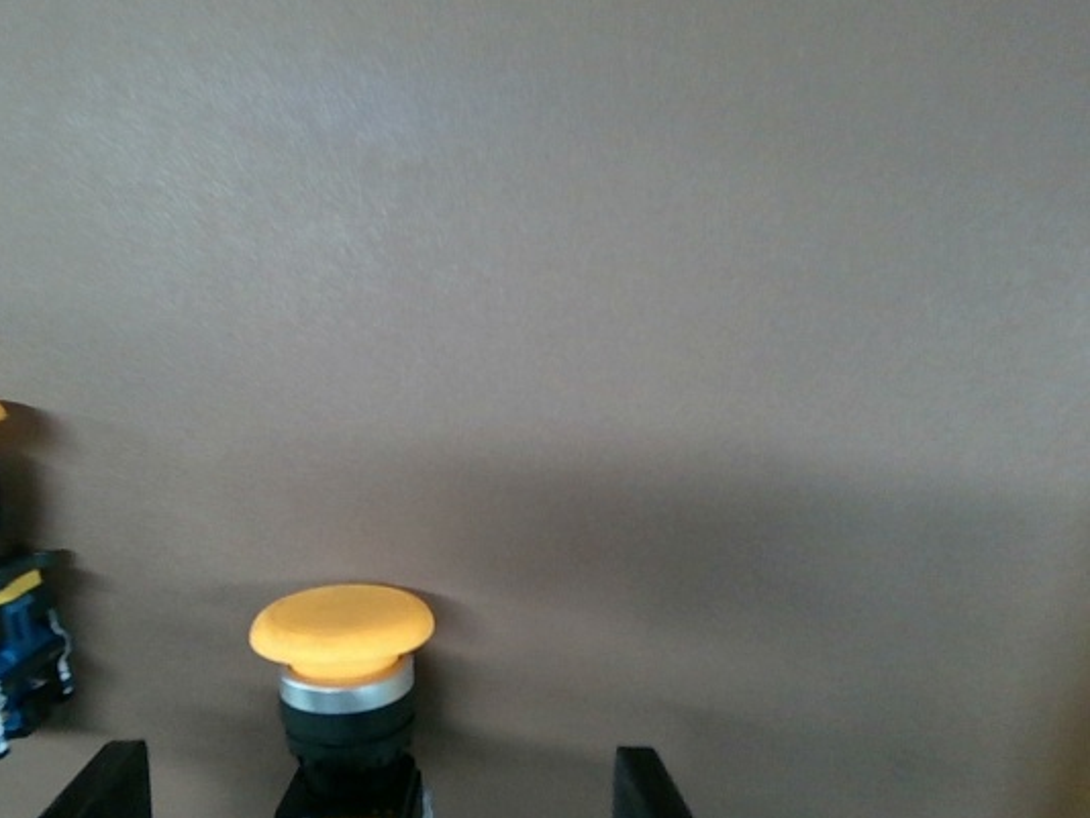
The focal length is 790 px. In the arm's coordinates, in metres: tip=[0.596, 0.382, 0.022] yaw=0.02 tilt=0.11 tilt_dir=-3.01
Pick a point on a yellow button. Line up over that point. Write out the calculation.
Yellow button: at (348, 770)
Going straight down, the gripper lands at: (391, 759)
Error right in the picture ≈ -0.009 m
Error up in the picture ≈ -0.002 m
Picture right, in the arm's axes = (cos(yaw), sin(yaw)) = (cos(0.02), sin(0.02)) = (1.000, 0.020)
Picture up, in the arm's axes = (-sin(yaw), cos(yaw)) = (-0.020, 1.000)
Move = error right × picture right + error up × picture up = -0.009 × (1.000, 0.020) + (-0.002) × (-0.020, 1.000) = (-0.009, -0.002) m
New position = tip + move = (0.596, 0.382) + (-0.009, -0.002) = (0.587, 0.380) m
Distance to move = √((-0.009)² + (-0.002)²) = 0.009 m
Lined up before the move (within 0.02 m)? 0.009 < 0.02, so yes
